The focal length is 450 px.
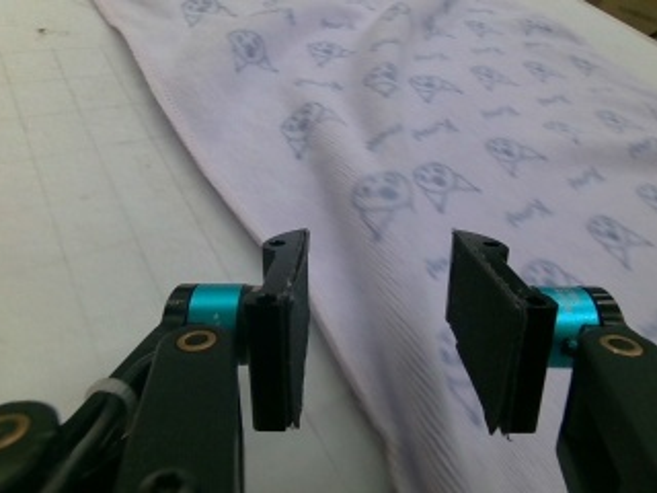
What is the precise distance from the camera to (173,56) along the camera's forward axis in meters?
0.207

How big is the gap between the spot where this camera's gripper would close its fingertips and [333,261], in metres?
0.031

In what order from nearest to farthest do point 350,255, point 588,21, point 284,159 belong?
point 350,255 < point 284,159 < point 588,21

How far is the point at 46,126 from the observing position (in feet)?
0.529

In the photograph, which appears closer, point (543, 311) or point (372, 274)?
point (543, 311)

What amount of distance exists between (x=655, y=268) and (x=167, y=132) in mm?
206

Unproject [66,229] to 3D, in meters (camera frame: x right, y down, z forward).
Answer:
(-0.079, -0.005, 0.134)

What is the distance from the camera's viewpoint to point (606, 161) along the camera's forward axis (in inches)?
9.12

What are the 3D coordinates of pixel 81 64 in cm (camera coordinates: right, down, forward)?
(-10.6, -7.8, 19.1)

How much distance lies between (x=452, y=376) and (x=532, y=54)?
295mm

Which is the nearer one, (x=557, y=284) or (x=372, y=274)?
(x=372, y=274)

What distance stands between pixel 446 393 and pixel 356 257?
0.054 metres

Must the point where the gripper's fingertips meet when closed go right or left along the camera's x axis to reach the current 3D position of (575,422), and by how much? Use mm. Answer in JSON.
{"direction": "right", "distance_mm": 26}

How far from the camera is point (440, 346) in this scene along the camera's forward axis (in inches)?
4.42

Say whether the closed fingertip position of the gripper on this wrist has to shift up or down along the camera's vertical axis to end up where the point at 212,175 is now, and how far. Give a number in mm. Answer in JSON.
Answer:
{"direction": "up", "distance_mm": 32}

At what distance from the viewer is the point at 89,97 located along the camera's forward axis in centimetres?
17.7

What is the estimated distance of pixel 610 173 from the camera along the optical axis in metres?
0.225

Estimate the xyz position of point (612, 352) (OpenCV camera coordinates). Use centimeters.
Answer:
(4.1, 1.5, 6.4)

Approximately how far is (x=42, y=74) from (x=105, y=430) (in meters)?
0.178

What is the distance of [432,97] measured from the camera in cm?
23.5

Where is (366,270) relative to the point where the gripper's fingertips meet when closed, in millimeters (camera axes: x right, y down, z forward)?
(-1, 1, 22)

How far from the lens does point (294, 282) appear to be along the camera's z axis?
0.260 ft

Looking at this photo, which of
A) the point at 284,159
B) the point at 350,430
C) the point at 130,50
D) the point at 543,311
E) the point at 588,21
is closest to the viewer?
the point at 543,311

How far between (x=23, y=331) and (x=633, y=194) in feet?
0.838

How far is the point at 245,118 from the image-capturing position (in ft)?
0.620

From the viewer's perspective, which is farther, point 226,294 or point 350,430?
point 350,430

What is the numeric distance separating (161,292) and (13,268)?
0.040m
